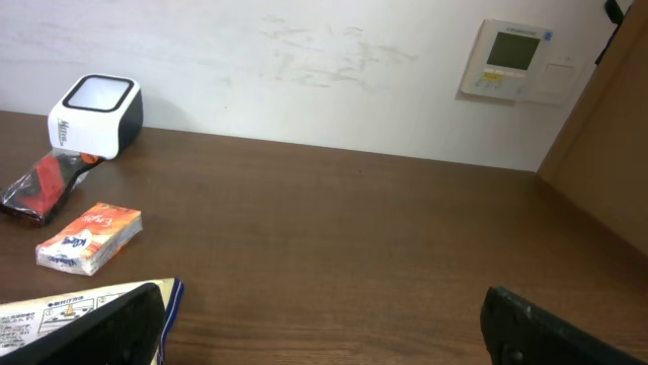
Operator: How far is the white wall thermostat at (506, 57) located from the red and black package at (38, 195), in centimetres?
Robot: ~73.0 centimetres
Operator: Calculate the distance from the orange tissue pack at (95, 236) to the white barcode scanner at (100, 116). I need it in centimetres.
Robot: ~22.8 centimetres
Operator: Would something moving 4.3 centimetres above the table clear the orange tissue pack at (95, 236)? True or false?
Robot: True
